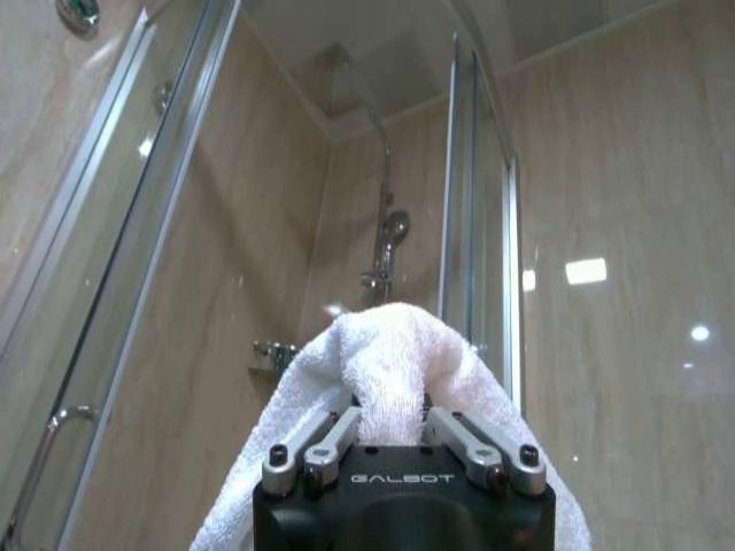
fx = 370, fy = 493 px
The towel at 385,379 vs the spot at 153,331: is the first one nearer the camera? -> Yes.
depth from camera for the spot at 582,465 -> About 88.8 cm.
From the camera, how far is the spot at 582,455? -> About 89.6 cm.
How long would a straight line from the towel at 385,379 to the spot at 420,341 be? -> About 3.4 cm.
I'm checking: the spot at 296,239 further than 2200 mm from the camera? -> No.
